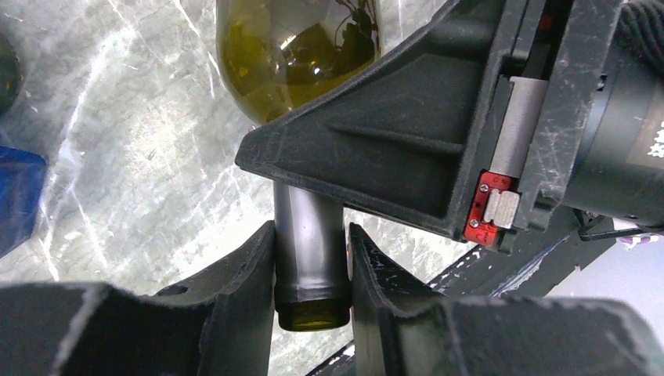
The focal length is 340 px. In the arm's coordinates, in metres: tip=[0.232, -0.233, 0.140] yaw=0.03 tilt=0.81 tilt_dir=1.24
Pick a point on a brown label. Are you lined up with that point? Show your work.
Brown label: pixel (646, 153)
Spot straight below the gripper: (317, 229)
Offset right in the image ≈ 0.062 m
Offset up in the image ≈ 0.037 m
Image right, in the arm's axes = (cos(yaw), sin(yaw)) = (cos(0.03), sin(0.03)) = (1.000, 0.030)
Image up, in the arm's axes = (-sin(yaw), cos(yaw)) = (-0.030, 1.000)
Move = offset right * image right + offset up * image up = 0.062 * (1.000, 0.030) + 0.037 * (-0.030, 1.000) = (0.061, 0.039) m
Target = tip + move = (0.232, -0.233) + (0.061, 0.039) = (0.293, -0.194) m
Distance to move = sqrt(0.061^2 + 0.039^2) = 0.072 m
Lined up (within 0.02 m)? 0.072 >= 0.02, so no
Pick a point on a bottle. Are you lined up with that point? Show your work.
Bottle: pixel (296, 45)
Spot straight below the gripper: (317, 229)
Offset right in the image ≈ -0.011 m
Offset up in the image ≈ 0.075 m
Image right, in the arm's axes = (cos(yaw), sin(yaw)) = (cos(0.03), sin(0.03)) = (1.000, 0.030)
Image up, in the arm's axes = (-sin(yaw), cos(yaw)) = (-0.030, 1.000)
Move = offset right * image right + offset up * image up = -0.011 * (1.000, 0.030) + 0.075 * (-0.030, 1.000) = (-0.013, 0.075) m
Target = tip + move = (0.232, -0.233) + (-0.013, 0.075) = (0.219, -0.158) m
Distance to move = sqrt((-0.013)^2 + 0.075^2) = 0.076 m
Lined up (within 0.02 m)? 0.076 >= 0.02, so no
